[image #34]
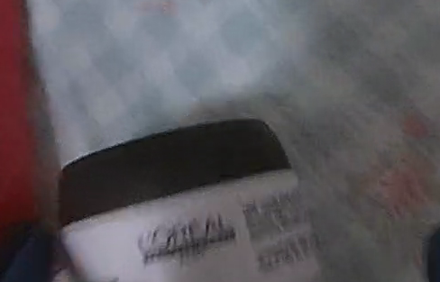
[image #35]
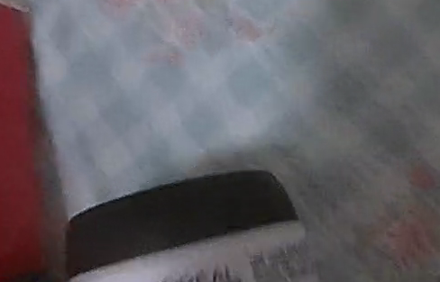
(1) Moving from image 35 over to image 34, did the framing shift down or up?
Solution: Down.
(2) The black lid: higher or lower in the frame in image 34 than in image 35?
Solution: Higher.
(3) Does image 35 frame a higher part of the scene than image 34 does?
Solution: Yes.
